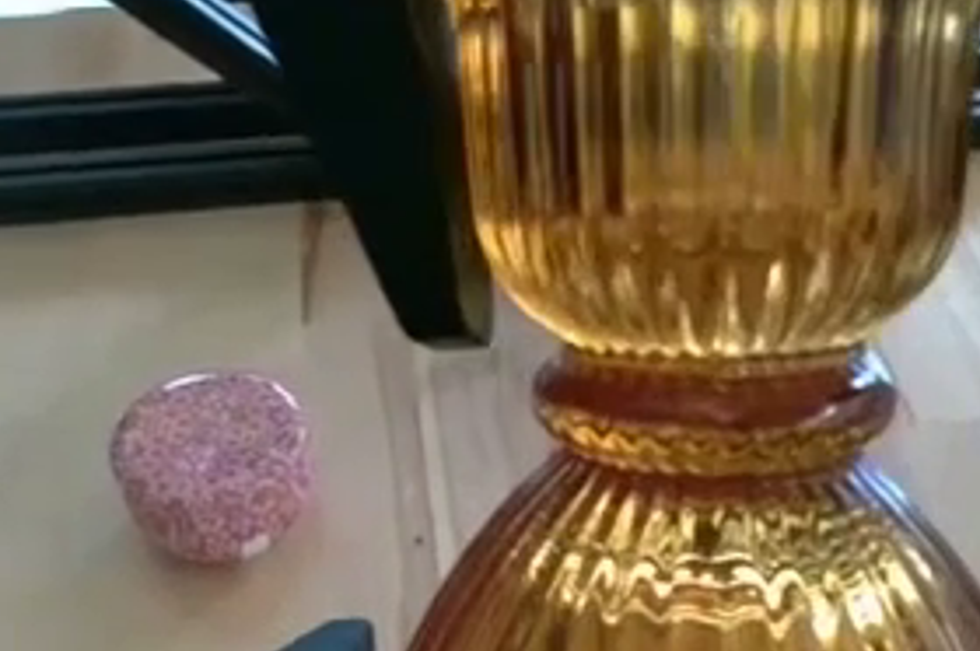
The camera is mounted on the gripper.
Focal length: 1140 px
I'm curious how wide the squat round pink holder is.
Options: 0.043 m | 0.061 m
0.061 m
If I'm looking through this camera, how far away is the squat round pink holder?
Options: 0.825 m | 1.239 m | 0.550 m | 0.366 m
0.366 m
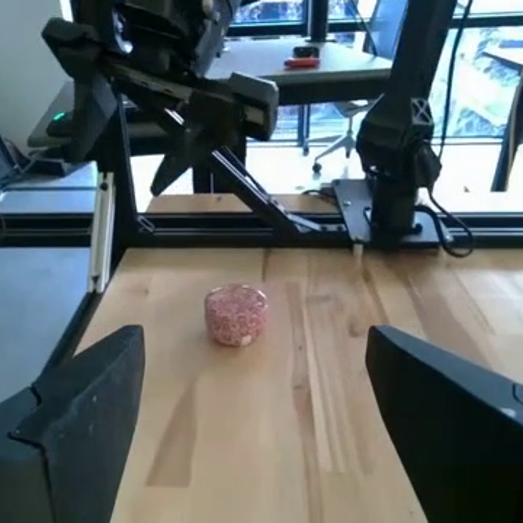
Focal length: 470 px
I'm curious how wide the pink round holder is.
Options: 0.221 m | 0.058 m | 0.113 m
0.058 m
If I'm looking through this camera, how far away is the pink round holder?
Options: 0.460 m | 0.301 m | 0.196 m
0.460 m
